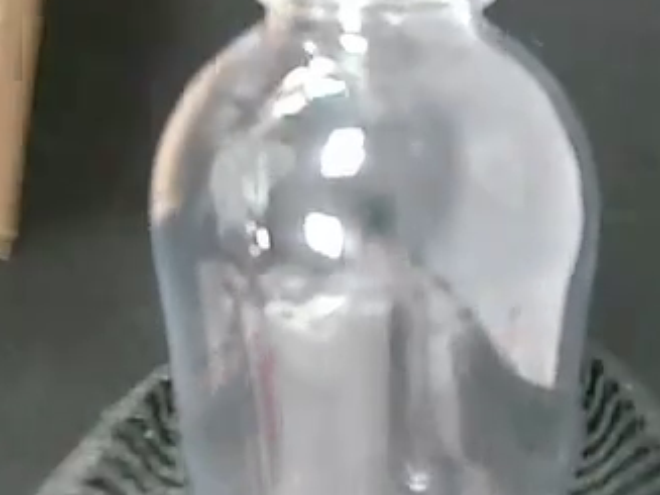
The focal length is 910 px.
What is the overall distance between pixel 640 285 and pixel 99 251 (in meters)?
0.152

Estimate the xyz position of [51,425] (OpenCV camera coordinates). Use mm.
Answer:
(-69, 45, 241)

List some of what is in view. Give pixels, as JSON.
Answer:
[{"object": "uncapped bottle", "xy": [372, 140]}]

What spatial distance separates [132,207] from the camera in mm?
248

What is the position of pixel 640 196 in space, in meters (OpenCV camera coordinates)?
(0.091, -0.015, 0.261)

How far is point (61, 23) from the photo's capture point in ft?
0.818

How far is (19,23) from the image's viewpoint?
0.236 metres

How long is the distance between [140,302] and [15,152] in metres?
0.048

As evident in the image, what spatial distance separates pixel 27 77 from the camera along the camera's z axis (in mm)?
244

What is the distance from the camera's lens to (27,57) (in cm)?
24.3

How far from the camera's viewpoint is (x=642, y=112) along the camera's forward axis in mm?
262

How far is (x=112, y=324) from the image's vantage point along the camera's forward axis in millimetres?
246

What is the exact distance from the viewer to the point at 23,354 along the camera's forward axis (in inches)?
9.55
